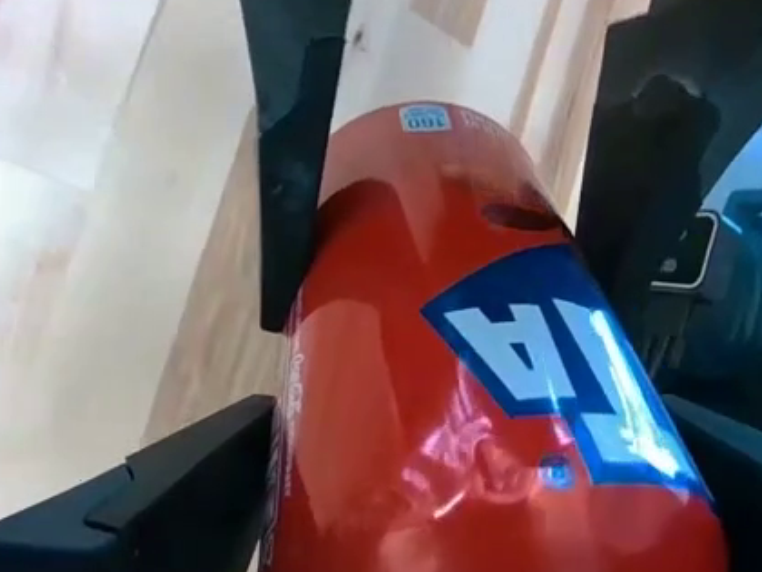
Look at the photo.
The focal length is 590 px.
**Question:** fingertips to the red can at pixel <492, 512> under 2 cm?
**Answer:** No.

